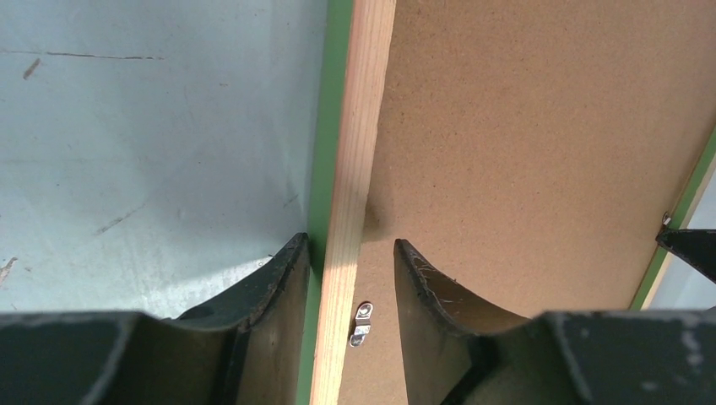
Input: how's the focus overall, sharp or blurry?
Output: mostly sharp, gripper softer up close
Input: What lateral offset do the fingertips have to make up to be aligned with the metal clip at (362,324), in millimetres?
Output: Around 3 millimetres to the right.
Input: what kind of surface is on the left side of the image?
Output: A pale, grey-white smooth surface with scuffs and scratch marks.
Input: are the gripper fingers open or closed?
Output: The gripper fingers are open, with a gap between them.
